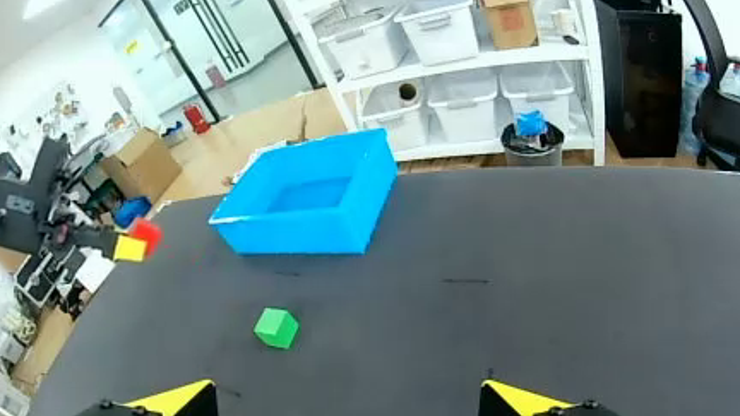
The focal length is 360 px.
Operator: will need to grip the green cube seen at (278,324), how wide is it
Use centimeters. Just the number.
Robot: 4.3
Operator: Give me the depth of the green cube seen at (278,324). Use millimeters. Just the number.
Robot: 354
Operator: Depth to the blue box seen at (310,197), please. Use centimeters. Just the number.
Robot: 54.3
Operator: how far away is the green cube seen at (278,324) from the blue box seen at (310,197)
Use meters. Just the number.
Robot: 0.247
